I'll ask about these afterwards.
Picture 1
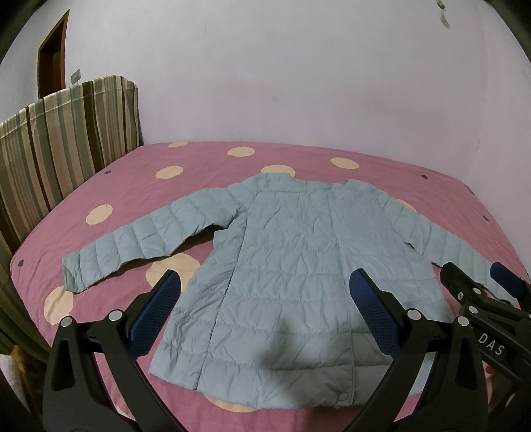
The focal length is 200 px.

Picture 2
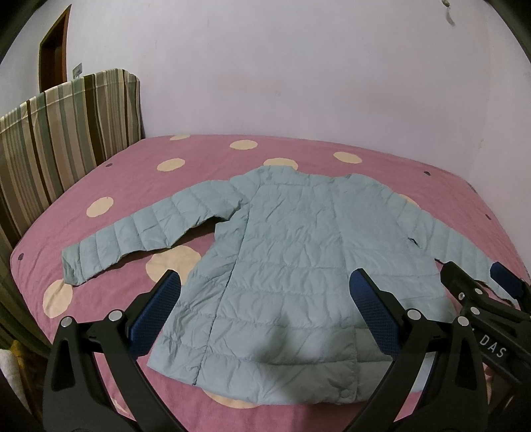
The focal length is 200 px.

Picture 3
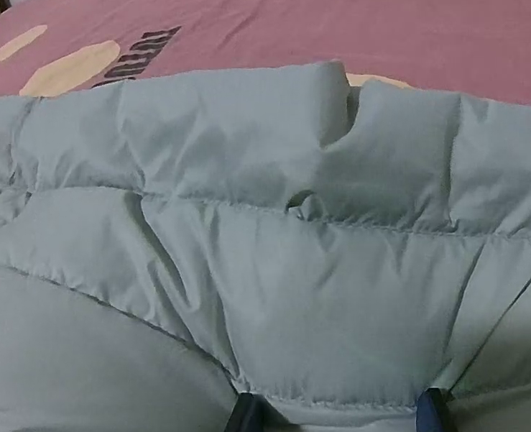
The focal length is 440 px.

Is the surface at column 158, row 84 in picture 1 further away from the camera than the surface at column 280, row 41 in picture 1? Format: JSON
{"answer": true}
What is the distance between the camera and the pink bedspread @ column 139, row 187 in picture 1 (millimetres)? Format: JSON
{"answer_mm": 567}
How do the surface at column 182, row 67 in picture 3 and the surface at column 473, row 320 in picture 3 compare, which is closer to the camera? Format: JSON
{"answer": "surface at column 473, row 320 in picture 3"}
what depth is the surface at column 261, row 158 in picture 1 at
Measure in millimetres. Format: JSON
{"answer_mm": 708}
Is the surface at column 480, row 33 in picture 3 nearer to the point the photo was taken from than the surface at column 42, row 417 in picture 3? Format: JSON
{"answer": false}
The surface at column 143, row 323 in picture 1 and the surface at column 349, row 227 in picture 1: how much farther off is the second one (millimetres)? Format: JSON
{"answer_mm": 336}
